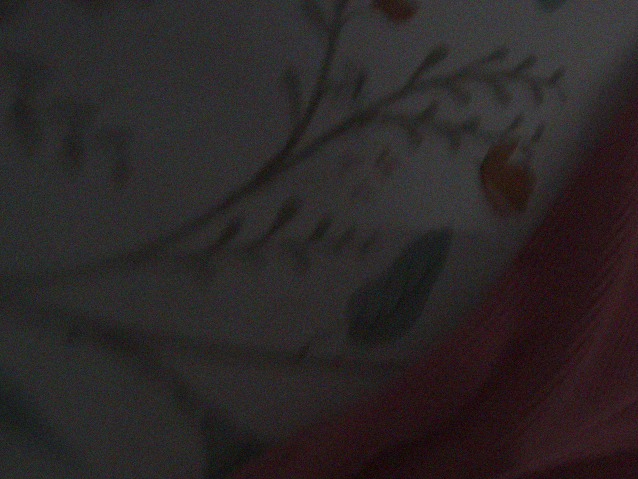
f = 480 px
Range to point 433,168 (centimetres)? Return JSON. {"value_cm": 10.1}
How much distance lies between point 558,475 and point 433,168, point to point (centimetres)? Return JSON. {"value_cm": 8.1}
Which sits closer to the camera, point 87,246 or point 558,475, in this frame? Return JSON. {"value": "point 87,246"}
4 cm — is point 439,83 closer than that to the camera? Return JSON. {"value": false}
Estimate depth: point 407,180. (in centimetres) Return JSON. {"value_cm": 10.0}
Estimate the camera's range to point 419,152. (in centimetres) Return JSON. {"value_cm": 10.0}
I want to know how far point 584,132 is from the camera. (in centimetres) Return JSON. {"value_cm": 10.9}
